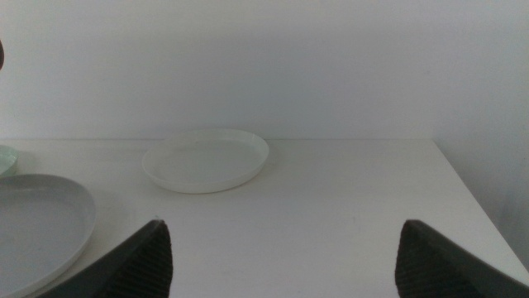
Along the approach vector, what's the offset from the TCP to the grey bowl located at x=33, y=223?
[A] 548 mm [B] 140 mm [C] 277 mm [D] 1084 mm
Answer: [C]
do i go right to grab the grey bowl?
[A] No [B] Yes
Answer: [A]
